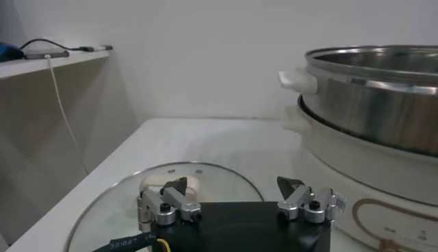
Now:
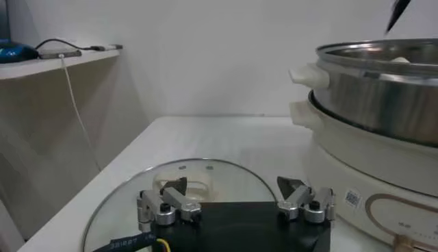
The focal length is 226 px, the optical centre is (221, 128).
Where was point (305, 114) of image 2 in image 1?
[294, 119]
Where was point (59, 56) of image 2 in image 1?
[45, 57]
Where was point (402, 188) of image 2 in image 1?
[388, 193]
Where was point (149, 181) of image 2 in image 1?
[137, 185]
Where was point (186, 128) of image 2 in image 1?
[176, 131]
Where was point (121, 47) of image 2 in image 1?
[111, 48]
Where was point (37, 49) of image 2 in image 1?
[22, 49]
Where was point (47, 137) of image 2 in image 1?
[33, 139]
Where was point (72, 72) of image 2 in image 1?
[59, 74]
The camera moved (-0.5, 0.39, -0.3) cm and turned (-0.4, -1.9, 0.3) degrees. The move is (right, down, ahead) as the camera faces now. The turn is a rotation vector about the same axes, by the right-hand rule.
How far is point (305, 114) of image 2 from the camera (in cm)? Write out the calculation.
Same point in image 1: (294, 119)
Lens distortion: small
With the camera's turn undone = (294, 119) rotated by (0.4, 1.9, -0.3) degrees = (302, 117)
Disparity in x = 302 - 305 = -3 px, too small to triangulate
Depth ≈ 32.4 cm
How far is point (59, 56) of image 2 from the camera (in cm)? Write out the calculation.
Same point in image 1: (45, 57)
Lens distortion: small
With the camera's turn undone = (45, 57) rotated by (0.4, 1.9, -0.3) degrees = (56, 58)
Disparity in x = 56 - 59 = -3 px, too small to triangulate
Depth ≈ 47.8 cm
